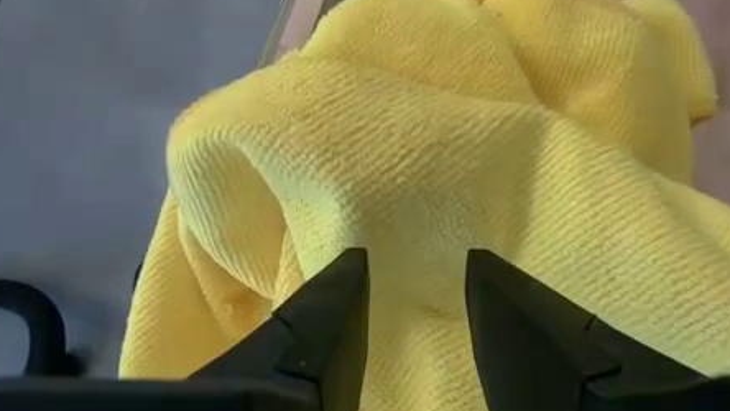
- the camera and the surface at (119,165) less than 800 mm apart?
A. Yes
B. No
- B. No
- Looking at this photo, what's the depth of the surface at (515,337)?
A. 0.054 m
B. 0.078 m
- B. 0.078 m
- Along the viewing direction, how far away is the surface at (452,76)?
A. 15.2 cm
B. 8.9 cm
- A. 15.2 cm
